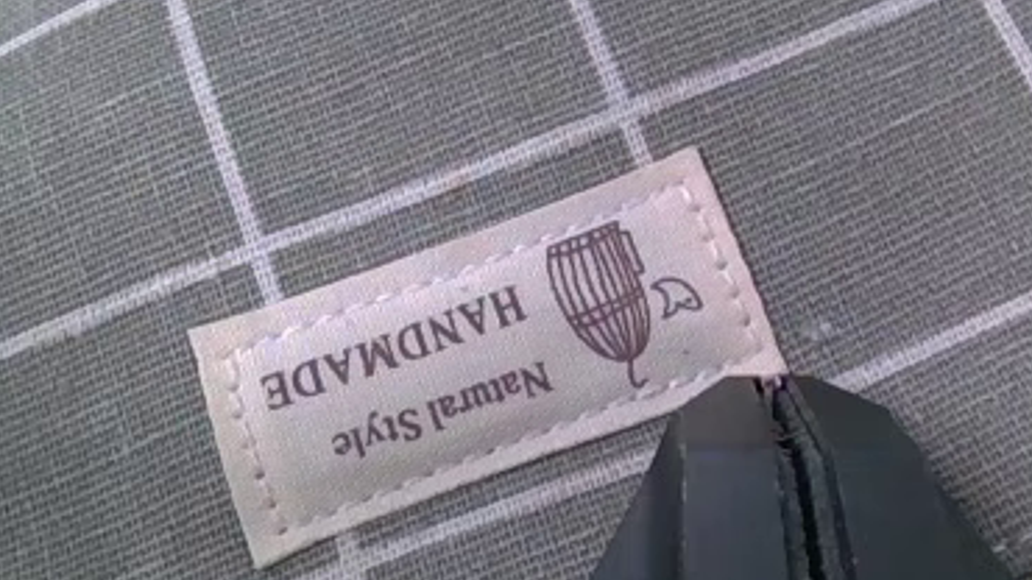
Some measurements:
length the small white label at column 545, row 333 please
Reply in plain English.
0.054m, roughly.
Is the width of the small white label at column 545, row 333 above 0.011m? Return a boolean.
true
